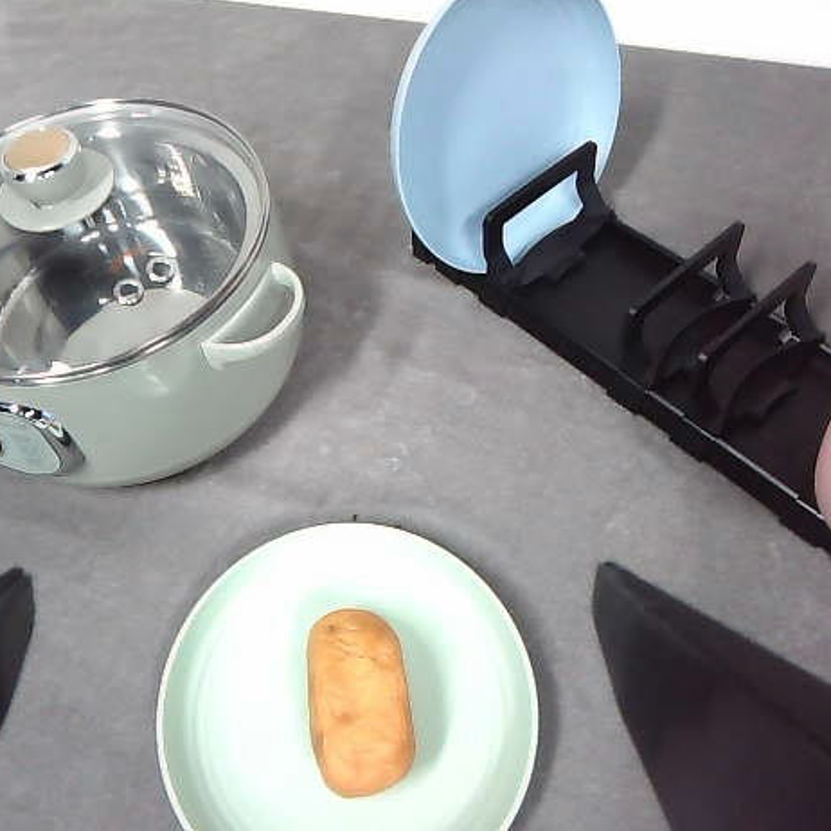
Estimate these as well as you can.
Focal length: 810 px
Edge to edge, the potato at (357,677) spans 49 millimeters.
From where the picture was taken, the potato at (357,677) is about 403 millimeters away.
